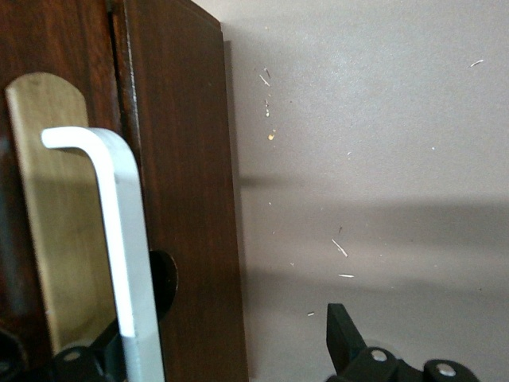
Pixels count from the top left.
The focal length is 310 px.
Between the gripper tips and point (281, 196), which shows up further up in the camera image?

Point (281, 196)

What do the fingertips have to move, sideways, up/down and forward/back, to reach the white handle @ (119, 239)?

Left by 0.038m / up by 0.051m / back by 0.051m

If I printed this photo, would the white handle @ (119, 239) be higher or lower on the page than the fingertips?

Higher

